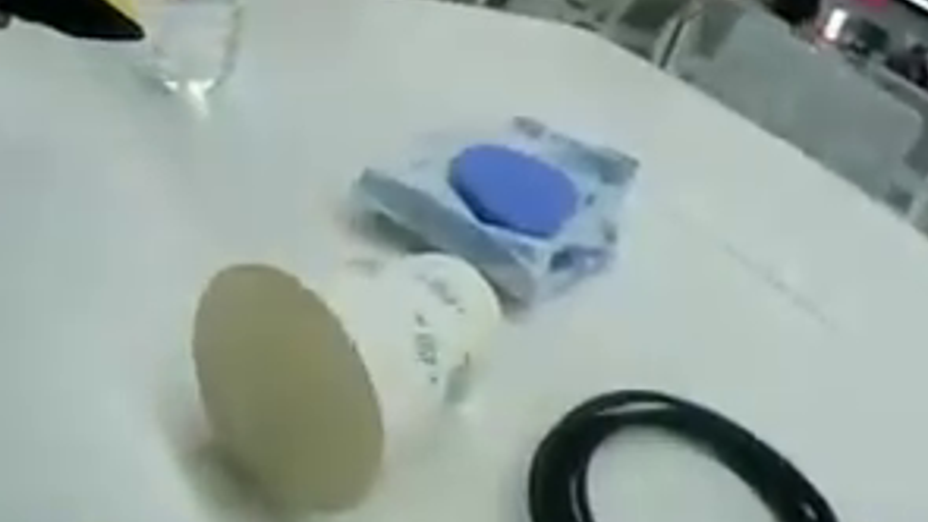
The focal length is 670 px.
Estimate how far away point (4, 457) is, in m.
0.16
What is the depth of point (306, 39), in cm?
58.1
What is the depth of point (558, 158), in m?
0.46
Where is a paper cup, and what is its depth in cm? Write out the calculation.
Position in the image: (322, 378)
Edges: (343, 272), (355, 501)
Size in the image = sqrt((355 - 343)**2 + (501 - 272)**2) = 229 px
Real size ~ 6.2 cm
Distance from the camera = focal length * real size / size in the image = 670 * 6.2 / 229 = 18.1 cm
